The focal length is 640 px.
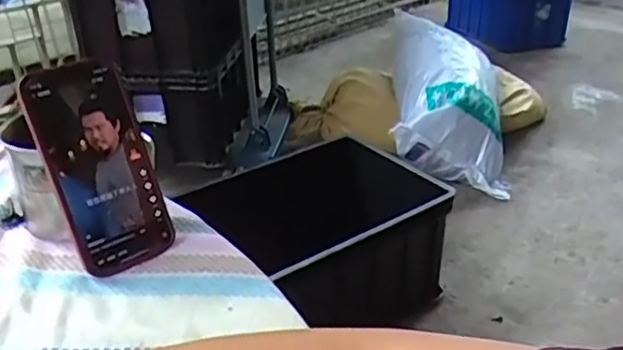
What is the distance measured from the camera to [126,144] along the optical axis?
51.3 centimetres

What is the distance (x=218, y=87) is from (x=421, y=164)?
0.72m

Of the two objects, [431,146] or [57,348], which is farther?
[431,146]

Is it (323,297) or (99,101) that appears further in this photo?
(323,297)

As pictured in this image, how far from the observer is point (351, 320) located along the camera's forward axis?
163.1 centimetres

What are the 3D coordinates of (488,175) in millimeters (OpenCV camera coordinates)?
(600, 2, 2151)

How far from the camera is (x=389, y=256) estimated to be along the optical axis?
60.09 inches

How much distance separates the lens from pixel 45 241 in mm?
536

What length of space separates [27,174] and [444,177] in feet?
6.17

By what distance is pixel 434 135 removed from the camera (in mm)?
2067

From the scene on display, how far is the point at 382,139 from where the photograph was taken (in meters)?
2.62

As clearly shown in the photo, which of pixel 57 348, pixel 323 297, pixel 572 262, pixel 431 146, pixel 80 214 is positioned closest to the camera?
pixel 57 348

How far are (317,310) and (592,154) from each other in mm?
1439

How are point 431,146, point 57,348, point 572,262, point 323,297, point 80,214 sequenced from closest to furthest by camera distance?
point 57,348, point 80,214, point 323,297, point 572,262, point 431,146

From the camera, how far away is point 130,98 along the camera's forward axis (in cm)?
203.4

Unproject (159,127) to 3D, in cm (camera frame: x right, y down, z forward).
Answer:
(-49.1, -15.5, 205.5)

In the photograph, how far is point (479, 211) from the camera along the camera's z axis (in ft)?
6.68

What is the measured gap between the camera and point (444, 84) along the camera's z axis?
2.22 meters

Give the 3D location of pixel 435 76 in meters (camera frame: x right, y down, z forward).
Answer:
(0.436, -0.345, 2.231)

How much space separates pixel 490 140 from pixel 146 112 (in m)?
1.12

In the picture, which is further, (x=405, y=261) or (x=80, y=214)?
(x=405, y=261)

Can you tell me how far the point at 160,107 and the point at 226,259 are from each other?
1.58 metres

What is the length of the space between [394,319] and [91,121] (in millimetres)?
1346
